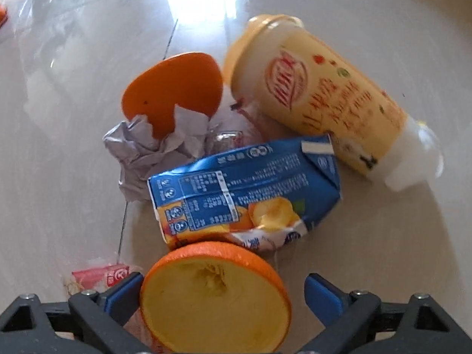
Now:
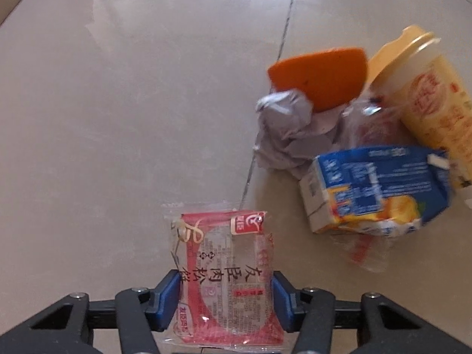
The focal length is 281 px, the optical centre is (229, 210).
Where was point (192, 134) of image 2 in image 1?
[77, 184]
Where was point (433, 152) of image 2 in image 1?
[308, 139]
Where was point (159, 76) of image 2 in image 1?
[53, 136]
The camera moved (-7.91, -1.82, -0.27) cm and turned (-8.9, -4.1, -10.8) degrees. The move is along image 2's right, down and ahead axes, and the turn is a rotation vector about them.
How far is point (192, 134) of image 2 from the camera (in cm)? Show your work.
Same point in image 1: (77, 184)
Lens distortion: too large to triangulate
Estimated depth ≈ 22.7 cm
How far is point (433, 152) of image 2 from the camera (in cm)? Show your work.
Same point in image 1: (308, 139)
Lens distortion: too large to triangulate
Estimated depth ≈ 16.7 cm
